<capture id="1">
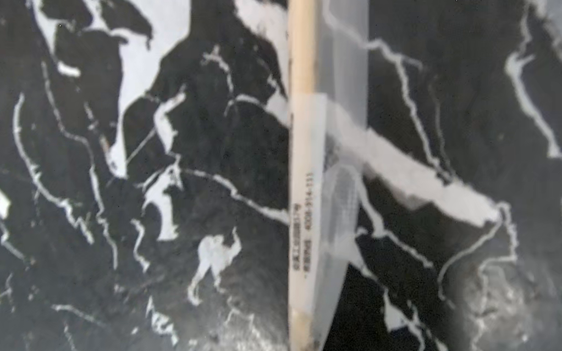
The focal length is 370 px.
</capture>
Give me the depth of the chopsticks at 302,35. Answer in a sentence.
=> Looking through the camera, the chopsticks at 302,35 are about 8.0 cm away.
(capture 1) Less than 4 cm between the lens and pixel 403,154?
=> No.
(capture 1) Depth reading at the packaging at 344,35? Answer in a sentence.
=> In camera coordinates, the packaging at 344,35 has a depth of 8.0 cm.
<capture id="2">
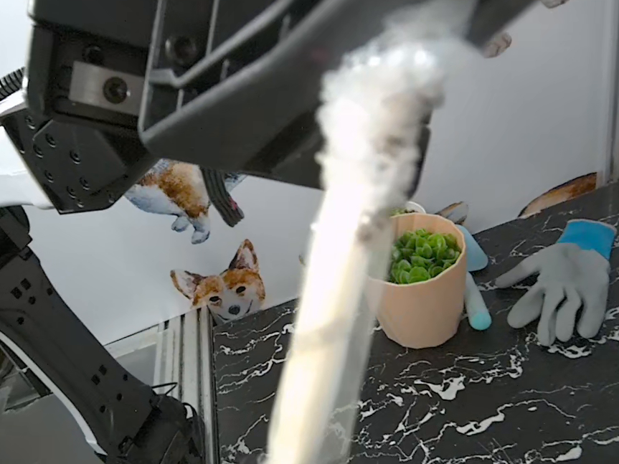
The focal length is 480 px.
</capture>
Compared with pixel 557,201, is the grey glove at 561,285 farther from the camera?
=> No.
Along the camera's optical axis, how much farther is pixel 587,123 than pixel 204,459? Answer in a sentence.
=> The depth of pixel 587,123 exceeds that of pixel 204,459 by 20.0 cm.
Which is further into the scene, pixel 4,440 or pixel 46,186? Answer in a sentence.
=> Between pixel 4,440 and pixel 46,186, the greater distance from the camera belongs to pixel 4,440.
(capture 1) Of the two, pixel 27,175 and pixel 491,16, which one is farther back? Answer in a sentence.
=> Of pixel 27,175 and pixel 491,16, the one with the larger depth is pixel 27,175.
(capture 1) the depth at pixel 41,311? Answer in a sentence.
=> Along the camera's viewing axis, pixel 41,311 is 11.6 cm out.
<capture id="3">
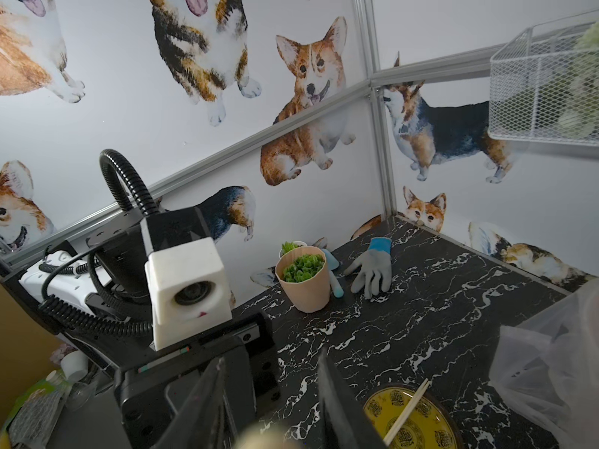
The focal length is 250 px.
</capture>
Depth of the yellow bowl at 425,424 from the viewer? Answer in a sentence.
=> In camera coordinates, the yellow bowl at 425,424 has a depth of 43.3 cm.
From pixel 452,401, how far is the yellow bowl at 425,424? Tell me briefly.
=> Straight-line distance, pixel 452,401 to the yellow bowl at 425,424: 6.3 cm.
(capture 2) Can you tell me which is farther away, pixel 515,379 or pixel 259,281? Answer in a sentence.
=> Between pixel 515,379 and pixel 259,281, the greater distance from the camera belongs to pixel 259,281.
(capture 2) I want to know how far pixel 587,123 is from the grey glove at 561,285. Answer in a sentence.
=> The direct distance between pixel 587,123 and the grey glove at 561,285 works out to 30.2 cm.
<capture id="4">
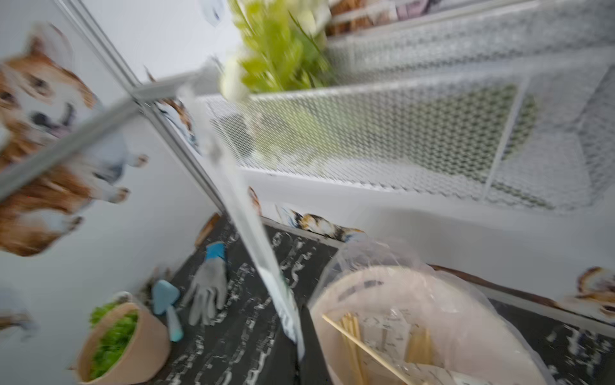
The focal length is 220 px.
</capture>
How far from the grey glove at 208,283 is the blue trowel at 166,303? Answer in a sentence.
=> The actual distance between the blue trowel at 166,303 and the grey glove at 208,283 is close to 12.9 cm.
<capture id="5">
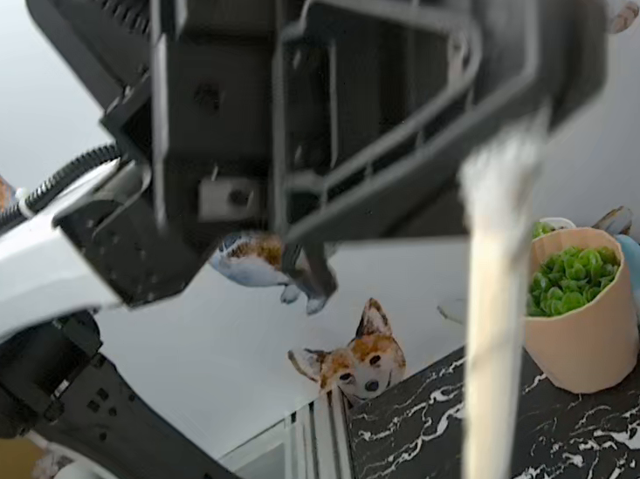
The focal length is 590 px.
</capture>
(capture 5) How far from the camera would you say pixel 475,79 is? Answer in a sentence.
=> Seen from the camera, pixel 475,79 lies at a depth of 8.9 cm.
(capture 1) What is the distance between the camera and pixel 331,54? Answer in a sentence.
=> Seen from the camera, pixel 331,54 lies at a depth of 8.0 cm.
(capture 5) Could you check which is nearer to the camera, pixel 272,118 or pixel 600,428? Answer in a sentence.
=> Out of pixel 272,118 and pixel 600,428, closest to the camera is pixel 272,118.
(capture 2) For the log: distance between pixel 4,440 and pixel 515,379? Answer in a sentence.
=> The vector from pixel 4,440 to pixel 515,379 has a length of 72.6 cm.
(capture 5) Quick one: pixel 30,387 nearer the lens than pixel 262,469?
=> Yes.
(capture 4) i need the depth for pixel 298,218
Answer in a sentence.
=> From the lens, pixel 298,218 is about 63.3 cm away.
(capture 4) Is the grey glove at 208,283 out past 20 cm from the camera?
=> Yes.
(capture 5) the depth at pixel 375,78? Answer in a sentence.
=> Pixel 375,78 appears at a camera distance of 12.3 cm.
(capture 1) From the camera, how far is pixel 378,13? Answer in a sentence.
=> Pixel 378,13 sits 7.8 cm from the camera.
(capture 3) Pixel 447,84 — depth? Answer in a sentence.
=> Pixel 447,84 is at a depth of 60.7 cm.
